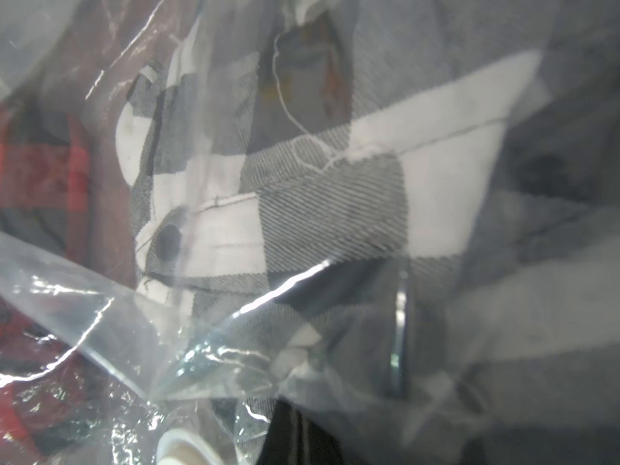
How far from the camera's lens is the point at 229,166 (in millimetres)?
101

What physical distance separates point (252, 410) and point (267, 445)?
58 millimetres

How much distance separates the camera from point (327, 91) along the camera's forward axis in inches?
3.27

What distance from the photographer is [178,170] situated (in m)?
0.127

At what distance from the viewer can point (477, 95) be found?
6.6 centimetres

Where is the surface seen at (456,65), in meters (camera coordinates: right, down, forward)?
(0.037, -0.039, 0.068)

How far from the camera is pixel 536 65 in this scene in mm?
65

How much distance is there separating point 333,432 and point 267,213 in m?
0.067

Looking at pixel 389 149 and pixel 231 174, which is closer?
pixel 389 149

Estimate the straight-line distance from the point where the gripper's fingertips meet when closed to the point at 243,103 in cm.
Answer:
10.2

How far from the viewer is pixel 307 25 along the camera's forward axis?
0.085 metres

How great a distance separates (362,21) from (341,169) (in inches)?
1.59

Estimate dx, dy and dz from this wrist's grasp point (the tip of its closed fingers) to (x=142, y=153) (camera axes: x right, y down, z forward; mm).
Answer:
(-97, -95, 57)

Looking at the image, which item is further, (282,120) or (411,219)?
(282,120)

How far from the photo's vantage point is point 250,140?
0.314 ft

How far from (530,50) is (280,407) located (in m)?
0.107

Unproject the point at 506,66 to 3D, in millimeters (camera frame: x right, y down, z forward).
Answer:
(47, -38, 65)

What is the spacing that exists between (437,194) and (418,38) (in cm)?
3.9

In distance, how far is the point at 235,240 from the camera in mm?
99

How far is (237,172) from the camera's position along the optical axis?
0.321 ft

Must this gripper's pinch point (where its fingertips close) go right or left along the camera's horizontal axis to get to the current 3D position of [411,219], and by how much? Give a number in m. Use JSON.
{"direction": "right", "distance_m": 0.030}

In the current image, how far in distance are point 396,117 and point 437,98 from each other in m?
0.010

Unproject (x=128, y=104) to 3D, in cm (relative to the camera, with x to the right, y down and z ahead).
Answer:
(-11.9, -7.8, 16.5)

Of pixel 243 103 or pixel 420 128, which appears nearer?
pixel 420 128

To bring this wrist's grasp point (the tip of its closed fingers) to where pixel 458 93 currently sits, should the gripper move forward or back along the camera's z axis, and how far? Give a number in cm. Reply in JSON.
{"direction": "back", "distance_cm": 2.8}
